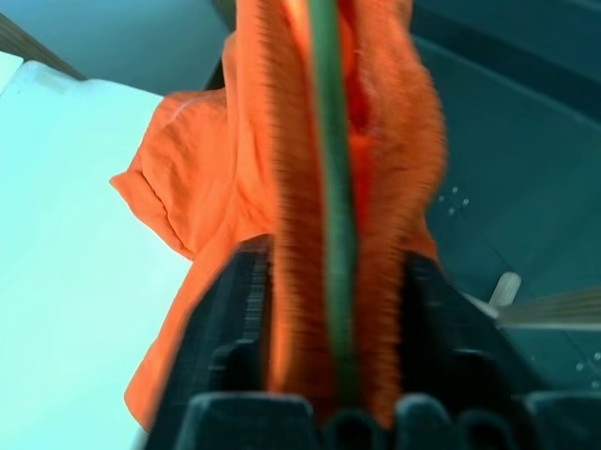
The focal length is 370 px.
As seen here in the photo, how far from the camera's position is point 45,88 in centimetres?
44.5

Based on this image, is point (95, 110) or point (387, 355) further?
point (95, 110)

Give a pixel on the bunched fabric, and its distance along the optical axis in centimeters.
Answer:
[189,187], 24.1 centimeters

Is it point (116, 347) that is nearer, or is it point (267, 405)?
point (267, 405)

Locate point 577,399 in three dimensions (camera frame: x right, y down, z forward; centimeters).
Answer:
(4.2, 2.6, 5.5)

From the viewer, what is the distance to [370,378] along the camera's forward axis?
2.82 inches

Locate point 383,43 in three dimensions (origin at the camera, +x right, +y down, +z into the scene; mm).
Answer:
(21, -45, 91)

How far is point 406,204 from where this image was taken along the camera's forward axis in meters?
0.081

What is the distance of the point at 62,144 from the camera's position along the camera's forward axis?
404mm

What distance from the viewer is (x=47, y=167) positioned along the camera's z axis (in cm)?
40.0

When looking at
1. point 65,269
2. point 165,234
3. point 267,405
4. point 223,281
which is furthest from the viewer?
point 65,269

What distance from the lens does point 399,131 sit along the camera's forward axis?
87 millimetres

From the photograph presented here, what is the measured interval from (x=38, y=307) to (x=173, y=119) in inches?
9.08

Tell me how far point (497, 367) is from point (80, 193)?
0.403m

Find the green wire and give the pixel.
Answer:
[329,187]

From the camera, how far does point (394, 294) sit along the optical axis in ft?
0.245

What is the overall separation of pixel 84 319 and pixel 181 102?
0.675 feet

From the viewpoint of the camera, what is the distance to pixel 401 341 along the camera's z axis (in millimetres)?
72

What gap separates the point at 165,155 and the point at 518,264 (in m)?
0.827
